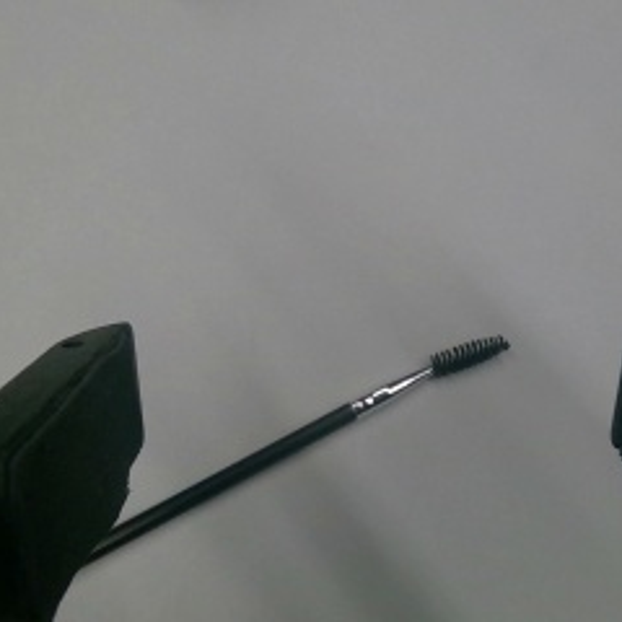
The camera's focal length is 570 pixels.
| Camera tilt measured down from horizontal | 67 degrees |
